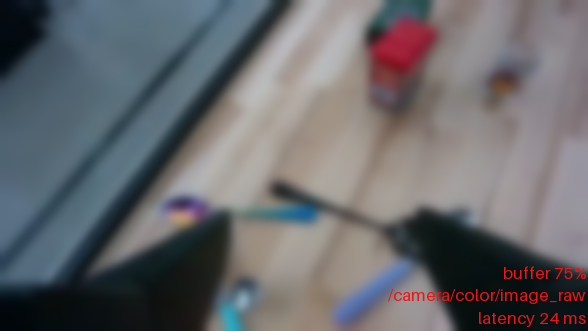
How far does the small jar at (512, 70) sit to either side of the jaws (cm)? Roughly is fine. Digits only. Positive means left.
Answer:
-22
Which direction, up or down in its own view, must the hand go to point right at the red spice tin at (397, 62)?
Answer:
up
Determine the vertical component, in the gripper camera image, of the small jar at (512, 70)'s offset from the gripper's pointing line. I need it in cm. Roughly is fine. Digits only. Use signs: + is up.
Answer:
5
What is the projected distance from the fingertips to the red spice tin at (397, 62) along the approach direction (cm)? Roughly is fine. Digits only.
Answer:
22
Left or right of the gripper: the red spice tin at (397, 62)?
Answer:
right
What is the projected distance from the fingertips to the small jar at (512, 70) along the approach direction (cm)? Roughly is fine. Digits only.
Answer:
24
